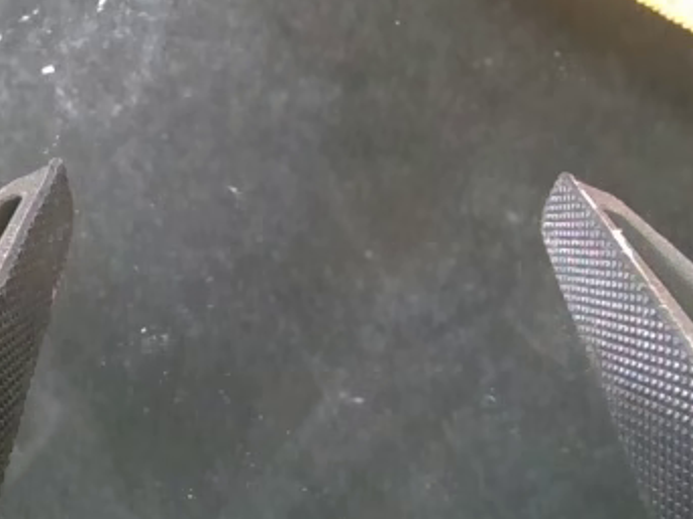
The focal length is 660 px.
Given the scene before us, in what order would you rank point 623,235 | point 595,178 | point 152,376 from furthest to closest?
point 152,376
point 595,178
point 623,235

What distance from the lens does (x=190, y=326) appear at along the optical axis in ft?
0.885

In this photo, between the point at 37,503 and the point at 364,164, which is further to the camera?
the point at 37,503

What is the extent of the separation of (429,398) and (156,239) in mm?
128

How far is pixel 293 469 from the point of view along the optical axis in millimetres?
263

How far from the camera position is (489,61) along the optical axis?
25.0cm

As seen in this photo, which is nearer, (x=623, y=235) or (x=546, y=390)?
(x=623, y=235)

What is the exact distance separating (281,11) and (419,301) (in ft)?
0.424

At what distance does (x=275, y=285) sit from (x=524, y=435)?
106mm

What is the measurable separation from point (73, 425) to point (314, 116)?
0.169 meters

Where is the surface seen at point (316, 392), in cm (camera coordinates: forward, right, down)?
(26.1, -1.3, 5.2)

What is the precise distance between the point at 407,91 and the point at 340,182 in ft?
0.141

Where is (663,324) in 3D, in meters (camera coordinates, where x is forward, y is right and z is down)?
(0.094, 0.042, 0.008)

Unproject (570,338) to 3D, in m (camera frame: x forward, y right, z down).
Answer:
(0.246, 0.078, 0.027)

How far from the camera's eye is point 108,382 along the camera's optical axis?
0.276 meters

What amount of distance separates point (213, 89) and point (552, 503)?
0.204 metres

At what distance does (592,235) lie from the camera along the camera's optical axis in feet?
0.379

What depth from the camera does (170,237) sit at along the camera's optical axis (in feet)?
0.890

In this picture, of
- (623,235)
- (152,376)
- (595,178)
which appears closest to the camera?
(623,235)

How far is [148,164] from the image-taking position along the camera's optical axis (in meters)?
0.273

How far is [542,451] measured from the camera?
248 mm

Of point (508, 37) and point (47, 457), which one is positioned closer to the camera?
point (508, 37)

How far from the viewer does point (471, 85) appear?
0.251m
